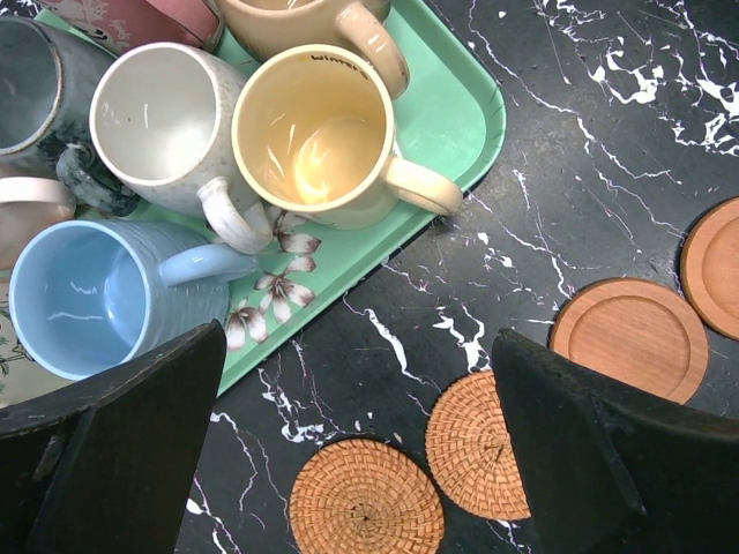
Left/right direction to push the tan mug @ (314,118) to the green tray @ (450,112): right.
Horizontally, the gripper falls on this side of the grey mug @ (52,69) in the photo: right
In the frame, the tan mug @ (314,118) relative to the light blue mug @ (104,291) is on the right.
